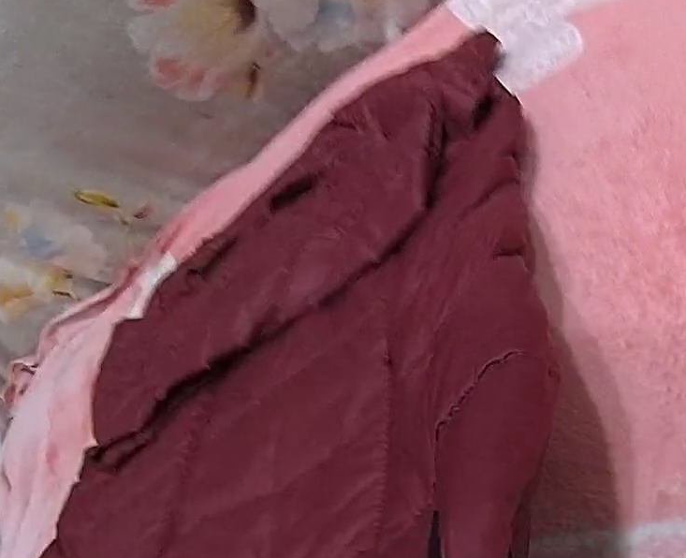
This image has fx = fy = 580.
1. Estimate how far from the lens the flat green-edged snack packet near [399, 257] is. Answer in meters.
not in this picture
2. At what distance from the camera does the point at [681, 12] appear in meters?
0.297 m
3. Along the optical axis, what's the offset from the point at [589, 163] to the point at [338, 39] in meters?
0.381 m
